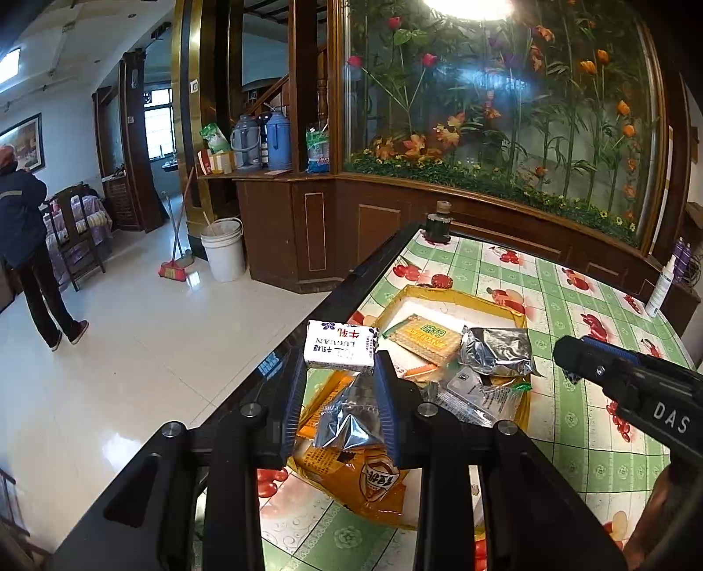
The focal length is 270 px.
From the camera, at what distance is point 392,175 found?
4.095 ft

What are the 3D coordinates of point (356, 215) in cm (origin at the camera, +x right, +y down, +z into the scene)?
(9.6, -38.6, 141.0)

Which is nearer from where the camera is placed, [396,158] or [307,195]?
[396,158]

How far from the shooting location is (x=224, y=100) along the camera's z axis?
1527 millimetres

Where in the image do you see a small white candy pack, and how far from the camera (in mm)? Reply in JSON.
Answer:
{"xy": [340, 350], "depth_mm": 117}

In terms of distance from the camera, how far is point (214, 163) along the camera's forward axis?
1.54 meters

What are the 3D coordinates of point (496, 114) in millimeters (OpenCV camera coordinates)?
(717, -784, 881)

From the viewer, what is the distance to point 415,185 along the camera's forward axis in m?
1.17

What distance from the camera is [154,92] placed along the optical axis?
3158mm

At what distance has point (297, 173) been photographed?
1393 millimetres

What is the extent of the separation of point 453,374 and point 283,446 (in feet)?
0.67

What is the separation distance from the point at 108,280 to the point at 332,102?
2404 millimetres

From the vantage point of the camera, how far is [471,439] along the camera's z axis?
0.06 metres

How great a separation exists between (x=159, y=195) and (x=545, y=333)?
4.22 meters

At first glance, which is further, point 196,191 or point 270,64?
point 270,64

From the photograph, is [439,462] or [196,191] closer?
[439,462]

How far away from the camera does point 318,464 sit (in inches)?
7.36

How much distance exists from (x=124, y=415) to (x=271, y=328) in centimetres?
94.4
